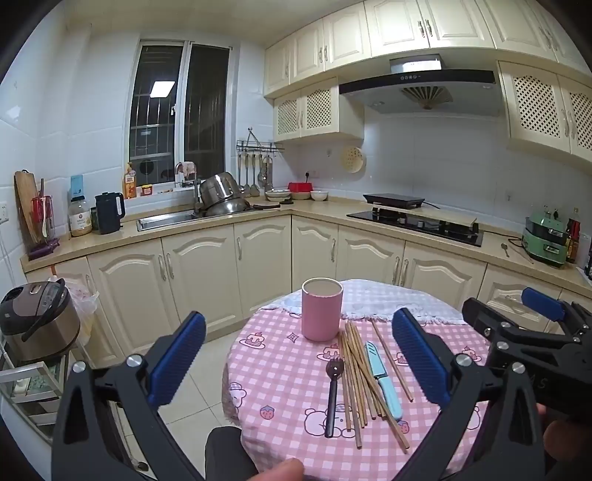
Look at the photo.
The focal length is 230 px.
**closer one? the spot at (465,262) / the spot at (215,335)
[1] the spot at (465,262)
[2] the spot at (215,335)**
[1]

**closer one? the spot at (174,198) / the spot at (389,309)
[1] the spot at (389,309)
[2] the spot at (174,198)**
[1]

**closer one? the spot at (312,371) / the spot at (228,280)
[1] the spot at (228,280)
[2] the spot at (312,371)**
[2]

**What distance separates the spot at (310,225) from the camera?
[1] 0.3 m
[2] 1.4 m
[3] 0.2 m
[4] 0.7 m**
[2]

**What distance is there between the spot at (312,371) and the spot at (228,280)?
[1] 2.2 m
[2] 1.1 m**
[2]

